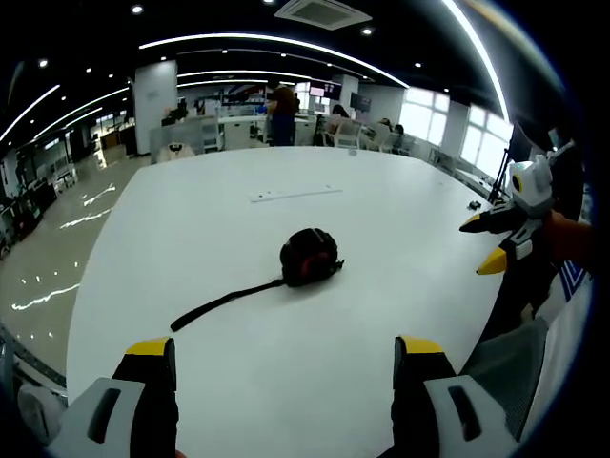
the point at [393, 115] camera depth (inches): 188.4
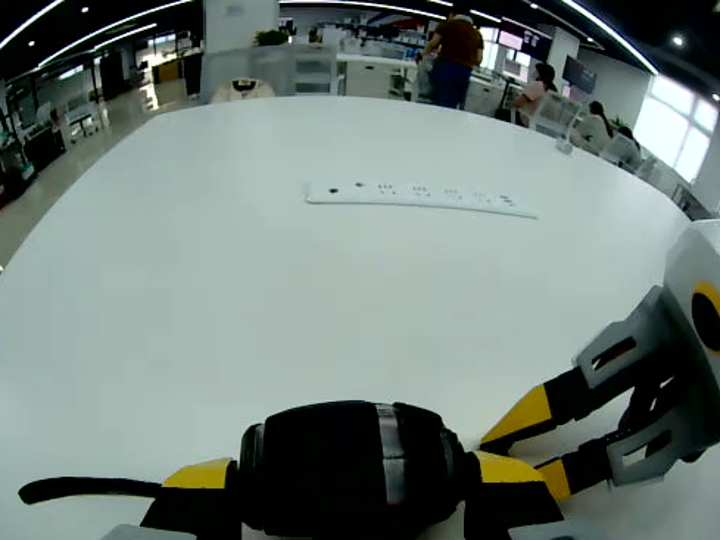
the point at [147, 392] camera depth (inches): 6.0
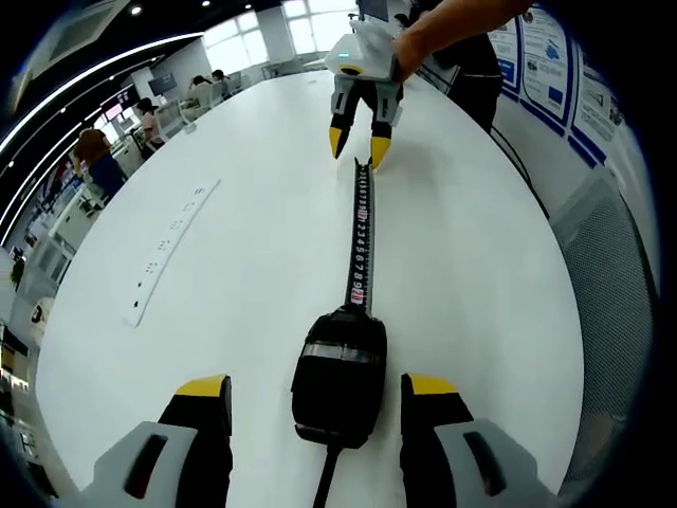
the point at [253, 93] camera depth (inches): 36.2
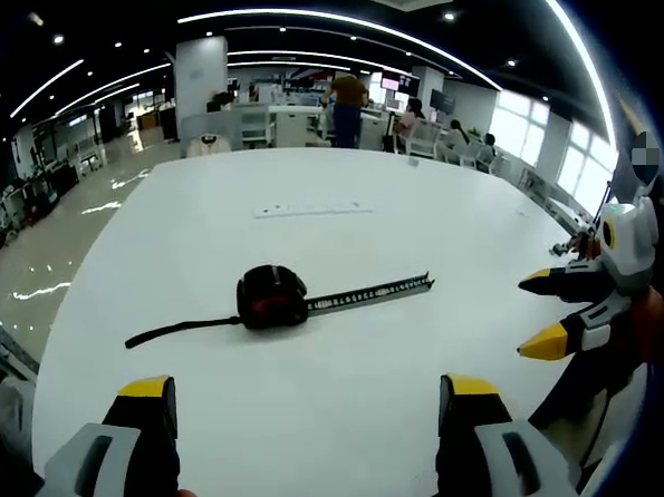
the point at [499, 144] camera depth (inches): 163.0
